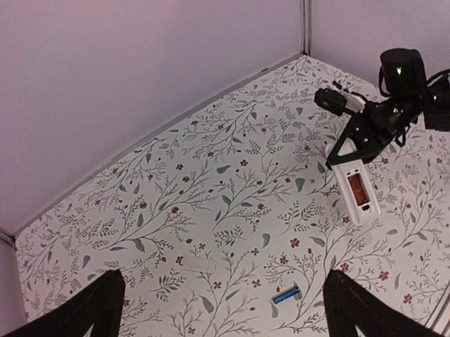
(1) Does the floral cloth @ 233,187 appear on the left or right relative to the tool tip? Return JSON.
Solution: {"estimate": "right"}
